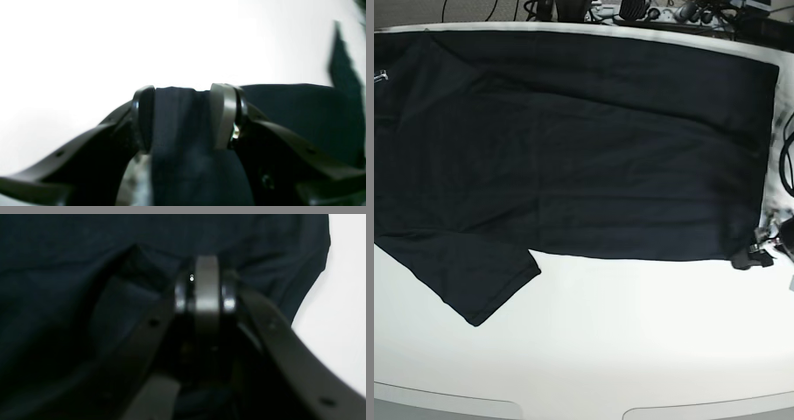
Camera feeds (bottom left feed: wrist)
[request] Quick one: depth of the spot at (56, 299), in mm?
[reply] 208 mm or so.
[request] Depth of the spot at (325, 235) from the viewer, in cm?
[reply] It's roughly 24.4 cm from the lens.
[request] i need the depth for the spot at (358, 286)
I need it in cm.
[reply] The spot at (358, 286) sits about 25.8 cm away.
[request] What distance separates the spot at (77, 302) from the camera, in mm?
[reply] It's roughly 210 mm from the lens.
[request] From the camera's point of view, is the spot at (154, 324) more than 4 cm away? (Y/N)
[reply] Y
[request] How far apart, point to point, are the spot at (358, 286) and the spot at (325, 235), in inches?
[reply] Around 2.3 in.
